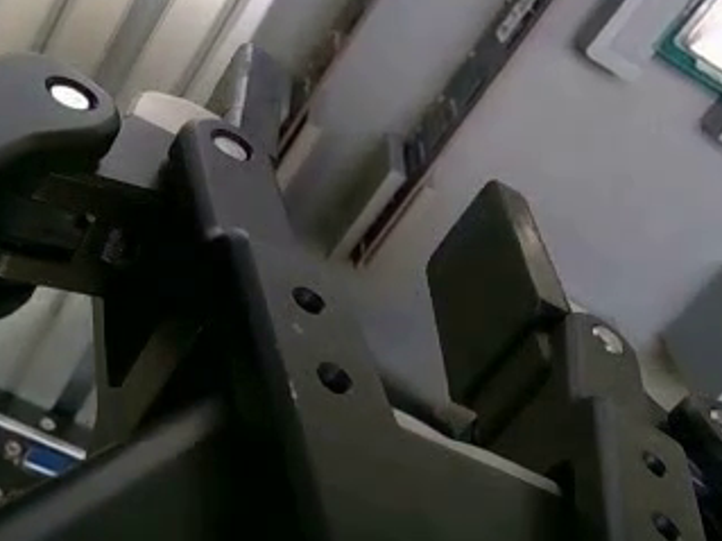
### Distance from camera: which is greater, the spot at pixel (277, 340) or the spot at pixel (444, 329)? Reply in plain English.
The spot at pixel (444, 329) is more distant.

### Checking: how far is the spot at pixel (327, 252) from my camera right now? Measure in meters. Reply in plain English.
The spot at pixel (327, 252) sits about 0.275 m away.

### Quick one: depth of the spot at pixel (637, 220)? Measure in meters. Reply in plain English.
About 0.272 m from the camera.

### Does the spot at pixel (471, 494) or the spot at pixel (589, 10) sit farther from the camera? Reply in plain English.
The spot at pixel (589, 10) is further.

